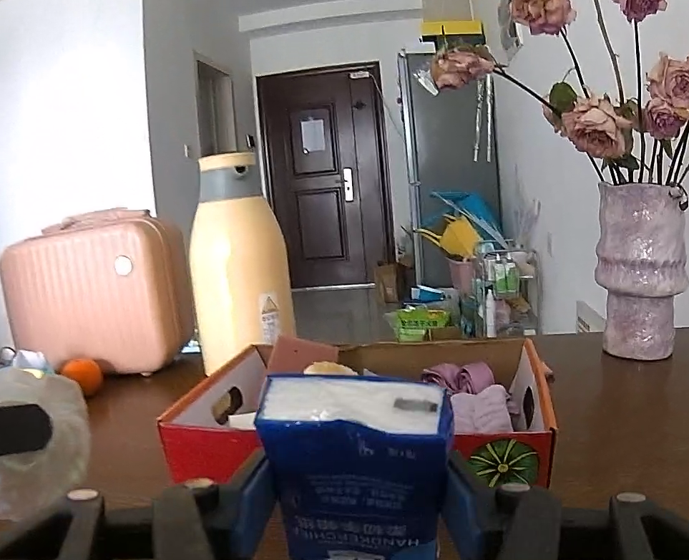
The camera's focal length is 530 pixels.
**What distance is pixel (123,215) from the camera at, in m? A rough figure will do. Tell me briefly.**
Depth: 0.8 metres.

**the depth at pixel (379,11), in m? A rough figure will do. Tell me briefly.**
4.3 metres, roughly.

**What's the distance between pixel (566,357) and the blue tissue pack at pixel (360,475), in m? A rough figure will do. Tell me briefly.**
Straight line: 0.6 metres.

**is the blue tissue pack at pixel (360,475) more distant from the lens than pixel (12,134)**
no

**Distance from camera: which is greater, pixel (566,357) or pixel (51,211)? Answer in a sentence.**
The farther one is pixel (51,211).

**Which is nearer to us in this shot, pixel (114,384) or pixel (96,10)? Answer in a sentence.**
It looks like pixel (114,384) is nearer.

